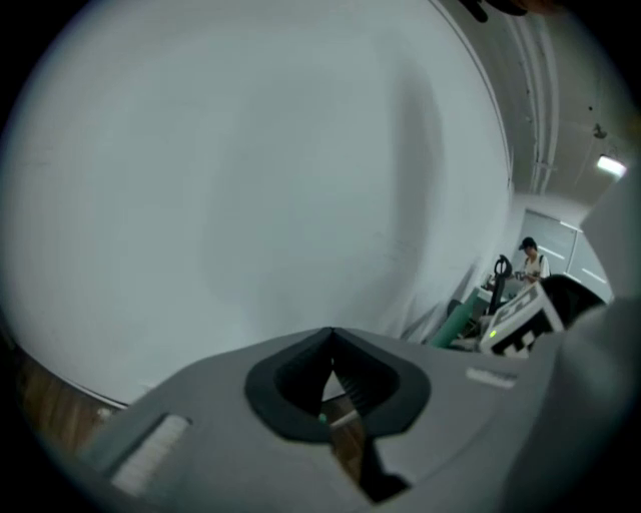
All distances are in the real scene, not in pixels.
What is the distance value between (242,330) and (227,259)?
15.9 cm

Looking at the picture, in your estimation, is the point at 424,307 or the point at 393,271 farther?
the point at 424,307

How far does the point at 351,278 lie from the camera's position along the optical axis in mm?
336

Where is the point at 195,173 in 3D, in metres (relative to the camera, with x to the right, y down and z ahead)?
(-0.166, -0.106, 0.146)

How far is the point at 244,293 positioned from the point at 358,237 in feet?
0.778

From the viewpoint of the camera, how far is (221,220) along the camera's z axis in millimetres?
185

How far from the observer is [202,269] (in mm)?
196

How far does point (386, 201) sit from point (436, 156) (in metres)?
0.236

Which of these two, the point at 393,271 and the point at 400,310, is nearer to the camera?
the point at 393,271

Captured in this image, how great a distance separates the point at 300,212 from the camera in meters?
0.231

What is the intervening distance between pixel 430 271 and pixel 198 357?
766 millimetres

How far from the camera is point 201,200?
0.532 ft

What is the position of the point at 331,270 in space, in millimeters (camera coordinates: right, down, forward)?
(14, 29, 302)

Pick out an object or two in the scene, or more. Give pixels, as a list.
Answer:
- person [529,258]
- green handle [457,326]

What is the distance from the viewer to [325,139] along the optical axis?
19.9cm

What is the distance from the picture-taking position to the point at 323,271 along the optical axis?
294 mm

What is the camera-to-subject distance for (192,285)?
0.645 ft
